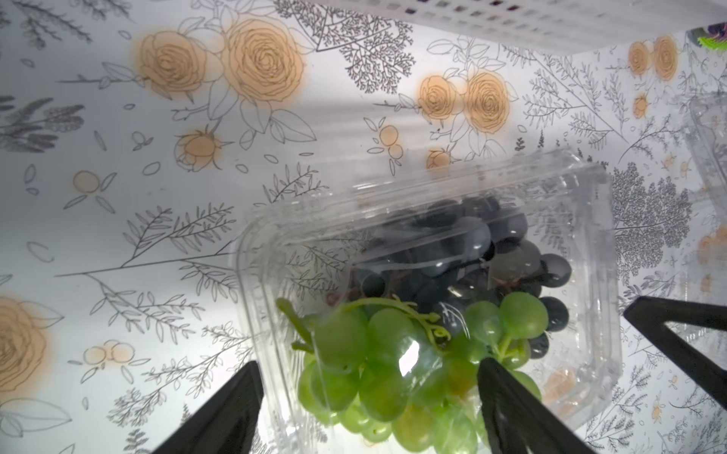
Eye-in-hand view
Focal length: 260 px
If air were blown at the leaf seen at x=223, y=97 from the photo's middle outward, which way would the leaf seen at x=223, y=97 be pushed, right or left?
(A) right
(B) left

B

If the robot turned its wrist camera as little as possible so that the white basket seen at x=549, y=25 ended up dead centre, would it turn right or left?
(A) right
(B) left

A

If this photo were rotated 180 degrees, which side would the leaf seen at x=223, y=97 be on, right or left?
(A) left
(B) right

B

